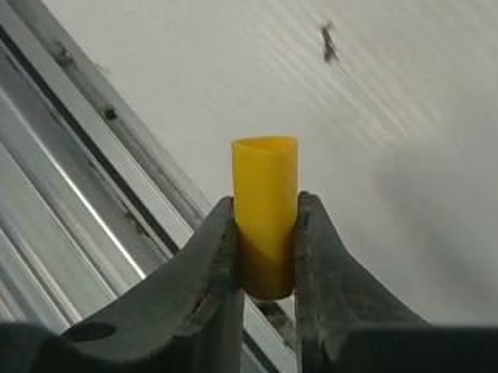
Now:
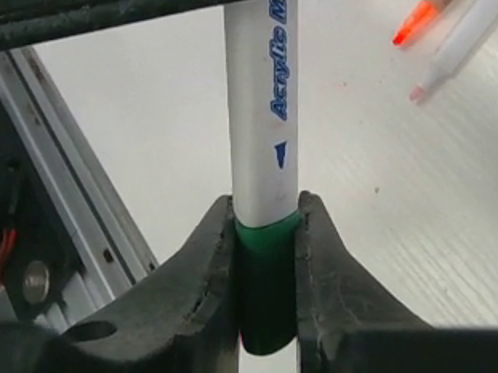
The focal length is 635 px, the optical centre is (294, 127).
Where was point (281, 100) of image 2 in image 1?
out of view
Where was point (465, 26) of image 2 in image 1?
out of view
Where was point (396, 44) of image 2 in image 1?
out of view
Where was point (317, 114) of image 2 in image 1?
out of view
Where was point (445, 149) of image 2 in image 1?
out of view
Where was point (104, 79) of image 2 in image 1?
out of view
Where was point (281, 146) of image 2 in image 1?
moved
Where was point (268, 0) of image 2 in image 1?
moved
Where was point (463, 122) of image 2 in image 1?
out of view
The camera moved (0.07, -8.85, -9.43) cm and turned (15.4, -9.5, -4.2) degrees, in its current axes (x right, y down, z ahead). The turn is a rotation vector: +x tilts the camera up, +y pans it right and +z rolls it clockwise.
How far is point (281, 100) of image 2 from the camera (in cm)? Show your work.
In image 1: out of view, so can't triangulate
Depth by eye ≈ 11.2 cm
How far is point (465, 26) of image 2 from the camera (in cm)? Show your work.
In image 1: out of view, so can't triangulate
Depth by eye ≈ 29.4 cm
